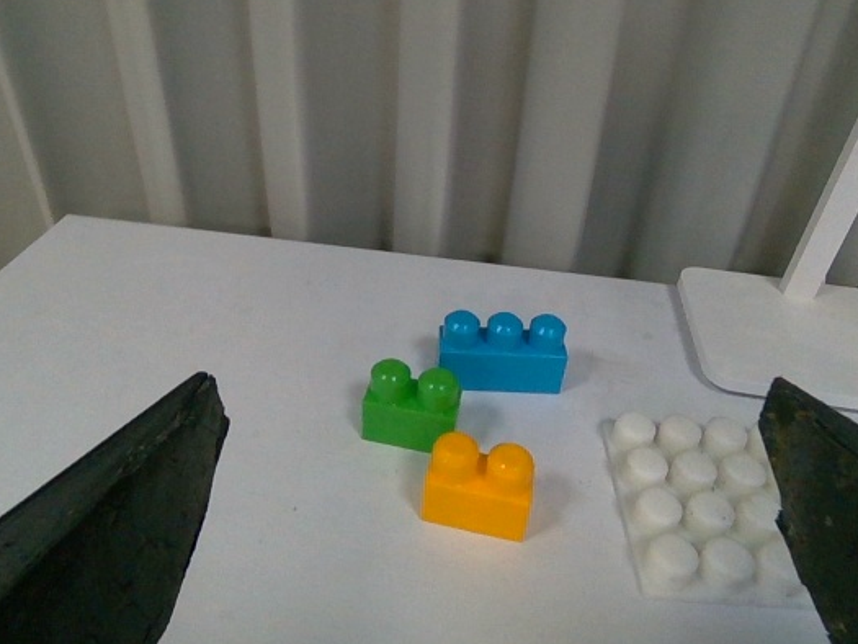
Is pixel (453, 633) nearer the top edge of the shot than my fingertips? No.
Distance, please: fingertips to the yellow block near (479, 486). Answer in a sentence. Distance is 31 centimetres.
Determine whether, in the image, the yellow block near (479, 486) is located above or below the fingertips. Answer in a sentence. In the image, the yellow block near (479, 486) is below the fingertips.
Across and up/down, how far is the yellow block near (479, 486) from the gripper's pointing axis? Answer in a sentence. Shift 2 centimetres to the right and 23 centimetres down.
